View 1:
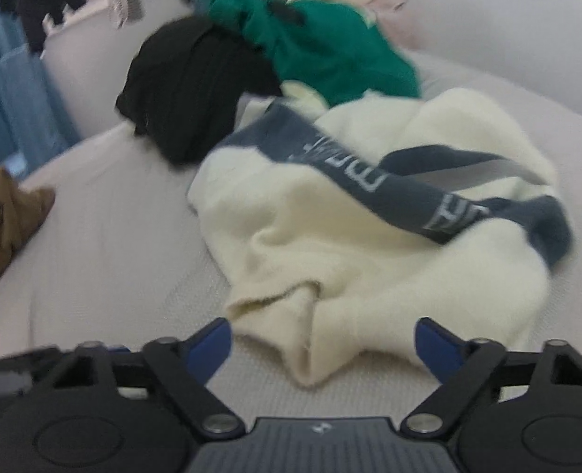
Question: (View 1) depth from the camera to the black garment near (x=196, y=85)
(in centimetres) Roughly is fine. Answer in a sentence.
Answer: That's 49 centimetres.

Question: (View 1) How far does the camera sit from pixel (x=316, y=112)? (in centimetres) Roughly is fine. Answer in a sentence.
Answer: That's 50 centimetres.

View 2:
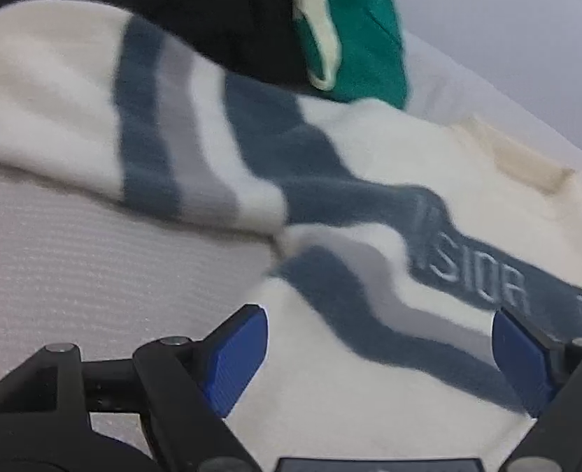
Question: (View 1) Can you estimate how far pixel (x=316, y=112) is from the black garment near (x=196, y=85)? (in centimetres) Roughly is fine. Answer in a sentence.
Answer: That's roughly 19 centimetres.

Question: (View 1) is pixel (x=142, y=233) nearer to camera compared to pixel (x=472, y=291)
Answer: Nope.

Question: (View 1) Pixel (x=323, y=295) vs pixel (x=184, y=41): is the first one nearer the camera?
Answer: Yep.

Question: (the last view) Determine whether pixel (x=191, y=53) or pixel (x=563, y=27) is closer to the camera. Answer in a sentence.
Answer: Pixel (x=191, y=53) is the nearer one.

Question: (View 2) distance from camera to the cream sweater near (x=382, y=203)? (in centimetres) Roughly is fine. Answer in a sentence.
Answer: The camera is 36 centimetres from the cream sweater near (x=382, y=203).

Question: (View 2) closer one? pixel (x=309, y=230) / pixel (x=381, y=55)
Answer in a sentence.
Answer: It's pixel (x=309, y=230).

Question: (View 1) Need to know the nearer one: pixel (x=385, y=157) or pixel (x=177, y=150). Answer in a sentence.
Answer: Pixel (x=385, y=157) is in front.

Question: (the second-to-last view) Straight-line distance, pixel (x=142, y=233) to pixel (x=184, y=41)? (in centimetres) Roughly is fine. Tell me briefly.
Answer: Estimated: 31 centimetres.

